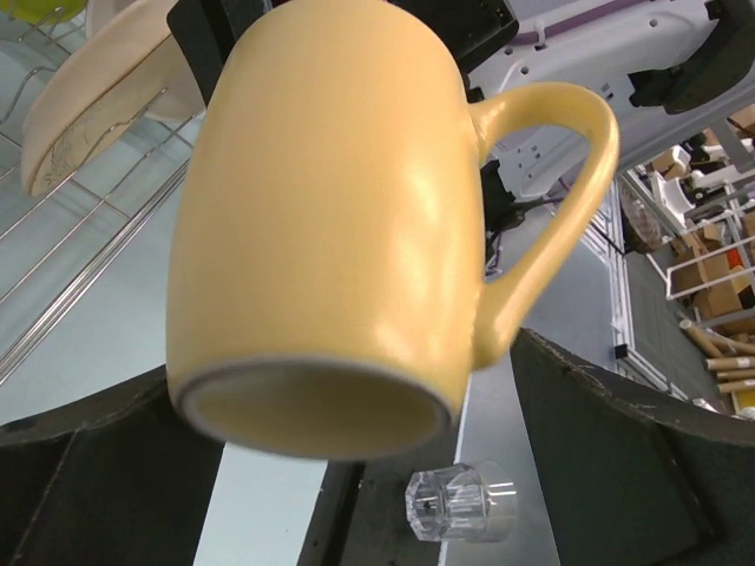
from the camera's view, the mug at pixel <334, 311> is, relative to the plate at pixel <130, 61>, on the right.
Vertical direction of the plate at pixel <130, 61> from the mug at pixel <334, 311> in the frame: up
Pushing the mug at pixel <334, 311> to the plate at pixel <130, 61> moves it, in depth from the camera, farther
